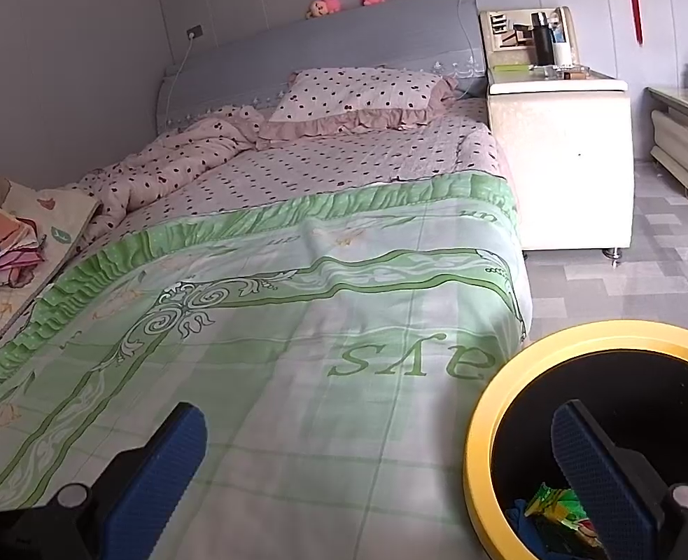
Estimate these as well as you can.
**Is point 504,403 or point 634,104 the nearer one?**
I'd say point 504,403.

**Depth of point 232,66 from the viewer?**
Approximately 2.3 m.

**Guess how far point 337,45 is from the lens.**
That's 2.0 m.

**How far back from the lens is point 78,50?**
It's 1.9 m away.

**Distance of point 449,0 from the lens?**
1.8 m or so.

